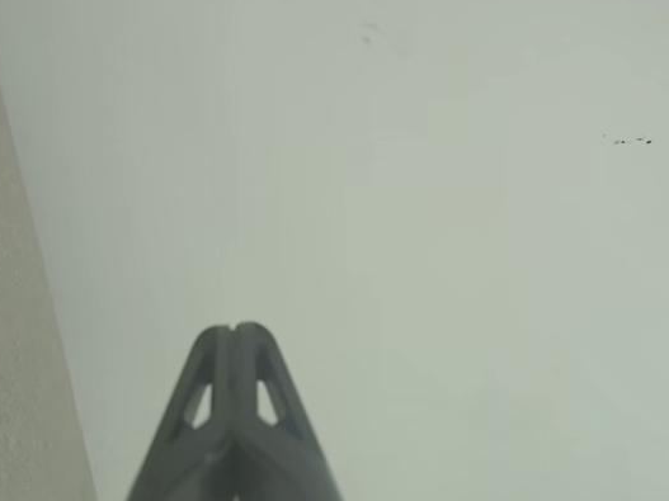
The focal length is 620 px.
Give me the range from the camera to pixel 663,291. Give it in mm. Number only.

682

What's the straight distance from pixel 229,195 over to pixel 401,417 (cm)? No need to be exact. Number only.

35

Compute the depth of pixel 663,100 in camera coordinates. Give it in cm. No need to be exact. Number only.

59

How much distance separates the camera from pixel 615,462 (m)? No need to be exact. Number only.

0.78

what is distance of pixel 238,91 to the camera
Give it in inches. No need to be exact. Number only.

21

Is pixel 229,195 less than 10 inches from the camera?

No.

